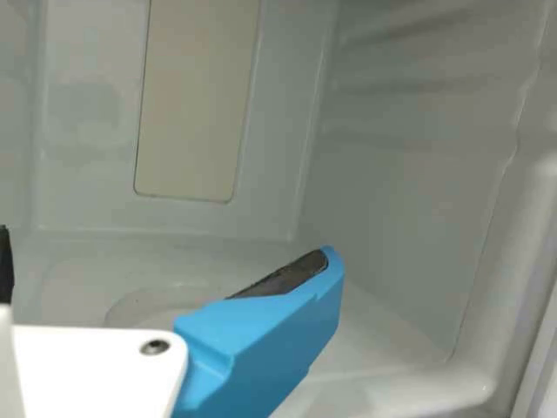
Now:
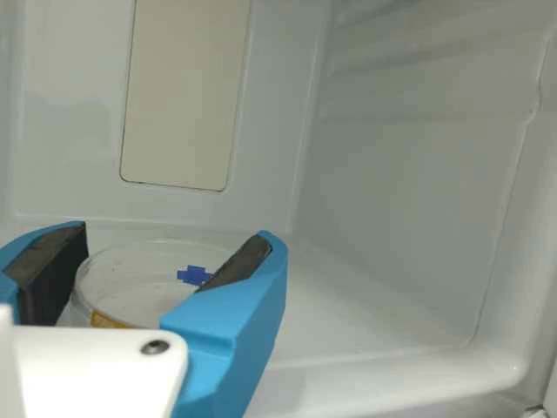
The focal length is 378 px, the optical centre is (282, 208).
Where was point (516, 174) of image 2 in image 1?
[474, 257]
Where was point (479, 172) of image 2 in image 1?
[445, 251]
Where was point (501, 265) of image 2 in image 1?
[464, 336]
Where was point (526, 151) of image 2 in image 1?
[481, 237]
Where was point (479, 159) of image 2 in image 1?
[445, 239]
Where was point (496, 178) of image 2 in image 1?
[459, 258]
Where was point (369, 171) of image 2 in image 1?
[355, 236]
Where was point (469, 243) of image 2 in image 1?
[438, 313]
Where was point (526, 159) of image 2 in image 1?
[481, 245]
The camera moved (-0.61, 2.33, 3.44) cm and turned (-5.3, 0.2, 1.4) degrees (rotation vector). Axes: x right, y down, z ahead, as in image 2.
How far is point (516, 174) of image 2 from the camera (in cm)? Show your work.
Same point in image 1: (474, 257)
Lens distortion: small
Without the rotation = (474, 257) rotated by (5.3, -0.2, -1.4) degrees = (472, 217)
Parallax in x = 472 - 516 = -44 px
Pixels from centre = 472 - 282 = 190 px
Depth = (focal length * move right - pixels from centre * move ahead) / parallax = (378 * (-0.61) - 190 * 3.44) / (-44) = (-230.58 - 653.6) / (-44) = -884.18 / (-44) = 20.1 cm
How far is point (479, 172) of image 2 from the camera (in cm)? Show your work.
Same point in image 1: (445, 251)
Lens distortion: small
Without the rotation = (445, 251) rotated by (5.3, -0.2, -1.4) degrees = (443, 212)
Parallax in y = 212 - 172 = 40 px
Pixels from centre = 212 - 208 = 4 px
Depth = (focal length * move down - pixels from centre * move ahead) / parallax = (378 * 2.33 - 4 * 3.44) / 40 = (880.74 - 13.76) / 40 = 866.98 / 40 = 21.7 cm
